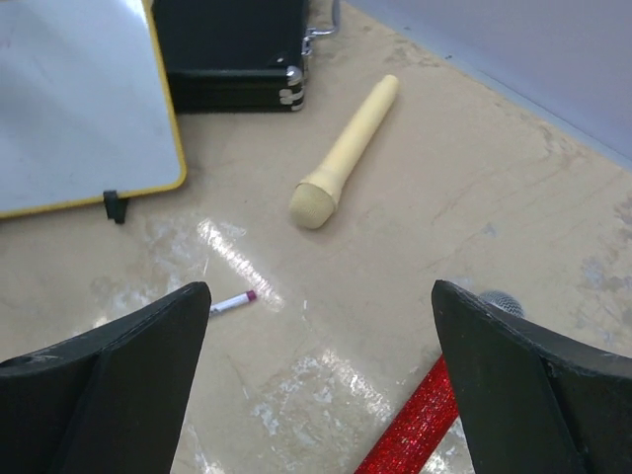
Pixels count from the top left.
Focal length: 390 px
Prompt: Estimate the true distance between the point at <473, 371> and the point at <195, 96>. No need to be exact. Tell me briefly.
Response: Close to 47 cm.

Prompt: What distance is the point at <93, 213> from the camera at? No need to be exact. Answer in a sentence.
Response: The depth is 44 cm.

Prompt: Compute the depth of the point at <336, 370> in camera coordinates. No need to be exact. Tell me briefly.
Response: About 36 cm.

Prompt: Which is nearer to us in this shot, the point at <195, 96> or the point at <591, 298>? Answer in a sentence.
Response: It looks like the point at <591, 298> is nearer.

Prompt: Is the point at <532, 144> farther from the camera than the point at <473, 371>? Answer yes or no.
Response: Yes

Prompt: How far is the point at <32, 141> from where the picture was taken? No need to be exact. Tell me briefly.
Response: About 40 cm.

Prompt: How far are the point at <336, 370> and the point at <32, 141> from each other? No need to be exact. Tell me briefly.
Response: Best guess: 39 cm.

